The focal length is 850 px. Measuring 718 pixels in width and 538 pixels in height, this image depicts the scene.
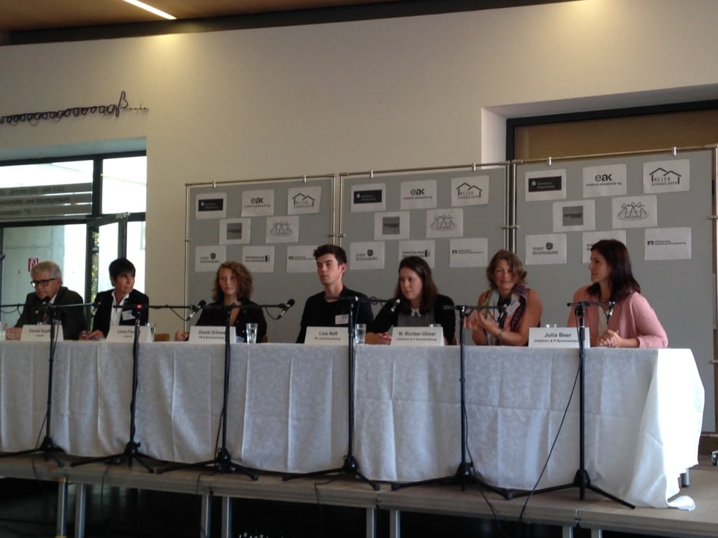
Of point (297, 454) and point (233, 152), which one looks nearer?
point (297, 454)

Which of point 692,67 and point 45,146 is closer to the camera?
point 692,67

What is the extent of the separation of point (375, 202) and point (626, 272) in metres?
2.30

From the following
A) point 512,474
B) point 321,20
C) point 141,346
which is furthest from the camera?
point 321,20

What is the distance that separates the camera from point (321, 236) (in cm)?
584

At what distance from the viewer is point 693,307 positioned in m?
4.79

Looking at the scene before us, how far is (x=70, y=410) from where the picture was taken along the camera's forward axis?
158 inches

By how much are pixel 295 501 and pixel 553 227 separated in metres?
2.59

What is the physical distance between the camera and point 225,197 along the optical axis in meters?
6.16

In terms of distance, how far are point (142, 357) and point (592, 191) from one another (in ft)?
9.28

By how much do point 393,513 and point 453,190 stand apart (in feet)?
8.79

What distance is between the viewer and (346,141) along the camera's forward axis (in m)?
6.21

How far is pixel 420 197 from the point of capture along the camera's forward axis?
5574mm

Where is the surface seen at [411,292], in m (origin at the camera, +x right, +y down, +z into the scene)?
(0.26, 0.11, 4.14)

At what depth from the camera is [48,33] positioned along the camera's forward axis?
7.27 m

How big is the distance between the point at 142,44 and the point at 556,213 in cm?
377

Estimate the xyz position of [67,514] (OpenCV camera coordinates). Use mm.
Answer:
(-1429, 1203, 4177)

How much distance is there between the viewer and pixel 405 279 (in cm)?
412

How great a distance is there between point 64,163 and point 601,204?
4898mm

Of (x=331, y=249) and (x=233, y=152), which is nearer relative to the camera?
(x=331, y=249)

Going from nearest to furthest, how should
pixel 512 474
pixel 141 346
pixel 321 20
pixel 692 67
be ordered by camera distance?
pixel 512 474 < pixel 141 346 < pixel 692 67 < pixel 321 20

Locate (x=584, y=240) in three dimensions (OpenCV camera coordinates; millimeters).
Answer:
(1356, -171, 5115)

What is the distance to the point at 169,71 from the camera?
688 cm
